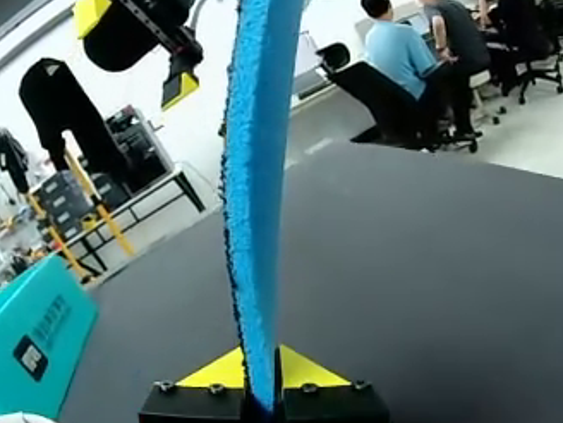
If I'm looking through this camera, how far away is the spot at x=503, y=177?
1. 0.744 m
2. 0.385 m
2
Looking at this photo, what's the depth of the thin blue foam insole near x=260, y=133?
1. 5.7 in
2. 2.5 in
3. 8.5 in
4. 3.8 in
2
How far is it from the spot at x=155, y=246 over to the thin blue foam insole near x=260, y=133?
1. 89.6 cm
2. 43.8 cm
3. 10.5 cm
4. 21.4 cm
1
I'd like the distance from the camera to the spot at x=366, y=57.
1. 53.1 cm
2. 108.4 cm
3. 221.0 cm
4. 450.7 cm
3
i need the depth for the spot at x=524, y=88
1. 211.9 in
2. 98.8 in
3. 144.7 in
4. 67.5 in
2
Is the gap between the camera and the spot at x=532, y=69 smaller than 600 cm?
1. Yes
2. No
1
